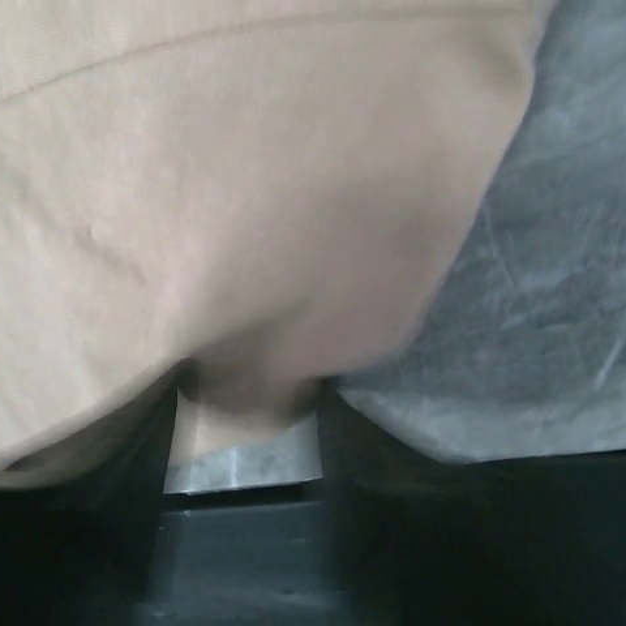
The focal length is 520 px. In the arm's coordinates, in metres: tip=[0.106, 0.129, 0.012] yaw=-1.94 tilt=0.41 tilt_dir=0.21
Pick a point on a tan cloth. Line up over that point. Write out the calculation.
Tan cloth: at (94, 194)
Going straight down, the gripper lands at: (246, 369)
Offset right in the picture ~ -0.042 m
Offset up in the picture ~ 0.049 m
Picture right, in the arm's axes = (cos(yaw), sin(yaw)) = (cos(-1.94), sin(-1.94)) = (-0.361, -0.933)
Picture up, in the arm's axes = (-sin(yaw), cos(yaw)) = (0.933, -0.361)
Move = offset right * picture right + offset up * picture up = -0.042 * (-0.361, -0.933) + 0.049 * (0.933, -0.361) = (0.061, 0.021) m
Goal = tip + move = (0.106, 0.129) + (0.061, 0.021) = (0.167, 0.150) m
Length of the move = sqrt(0.061**2 + 0.021**2) = 0.065 m
Lined up already (within 0.02 m)? 0.065 >= 0.02, so no
